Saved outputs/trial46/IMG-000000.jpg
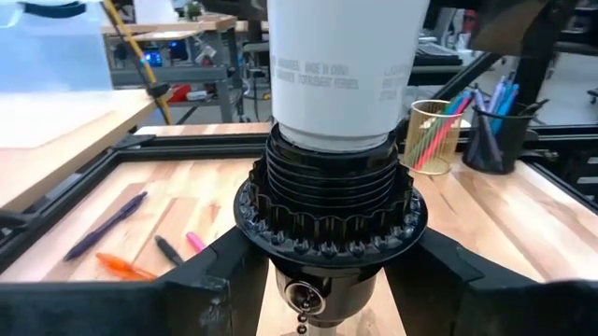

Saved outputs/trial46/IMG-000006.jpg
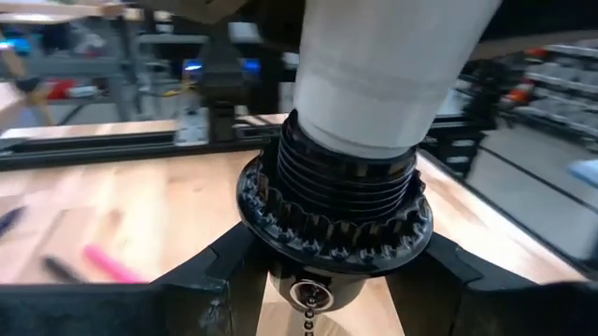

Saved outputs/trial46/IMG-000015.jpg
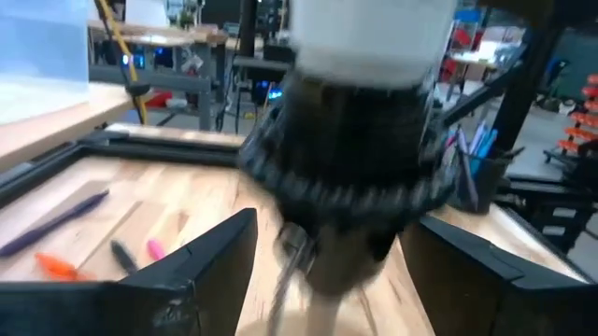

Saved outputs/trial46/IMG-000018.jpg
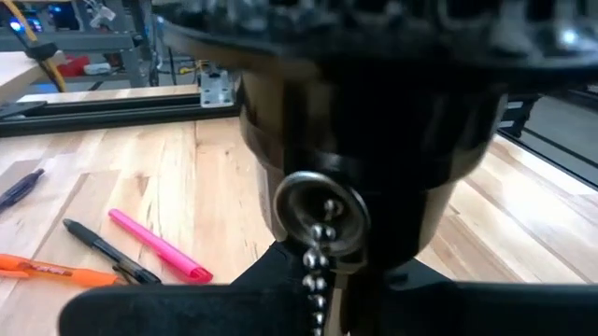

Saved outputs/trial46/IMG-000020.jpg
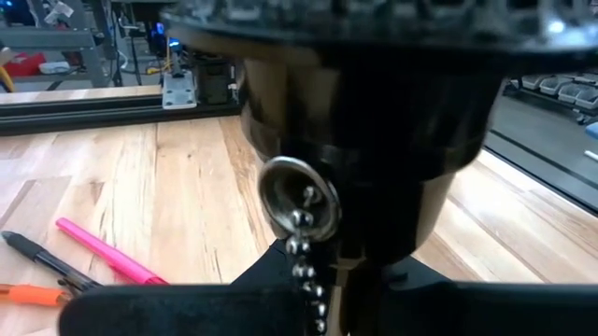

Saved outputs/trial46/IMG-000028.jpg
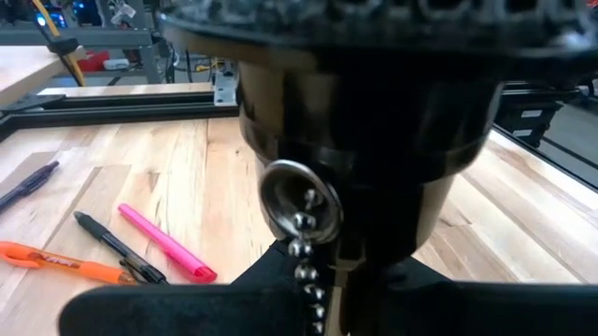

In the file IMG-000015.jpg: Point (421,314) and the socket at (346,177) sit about 27.0 cm from each other.
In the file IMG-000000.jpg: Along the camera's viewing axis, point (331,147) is 6.8 cm out.
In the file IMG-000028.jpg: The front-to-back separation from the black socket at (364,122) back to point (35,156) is 31.5 cm.
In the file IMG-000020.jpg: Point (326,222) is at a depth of 6.1 cm.
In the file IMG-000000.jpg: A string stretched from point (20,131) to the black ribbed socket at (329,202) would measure 81.4 cm.
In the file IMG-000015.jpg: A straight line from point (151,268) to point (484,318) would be 7.1 cm long.
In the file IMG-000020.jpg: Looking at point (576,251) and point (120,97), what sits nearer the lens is point (576,251).
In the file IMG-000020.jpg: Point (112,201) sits 30.3 cm from the camera.
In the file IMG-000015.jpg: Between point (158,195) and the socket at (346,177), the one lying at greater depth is point (158,195).
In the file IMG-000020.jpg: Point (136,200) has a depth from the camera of 30.6 cm.
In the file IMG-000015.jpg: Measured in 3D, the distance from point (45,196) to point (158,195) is 13.8 cm.
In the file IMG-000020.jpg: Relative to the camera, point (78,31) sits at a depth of 154.7 cm.
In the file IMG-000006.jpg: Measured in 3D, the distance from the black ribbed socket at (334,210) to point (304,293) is 2.8 cm.
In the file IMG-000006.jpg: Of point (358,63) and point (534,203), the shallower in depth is point (358,63).
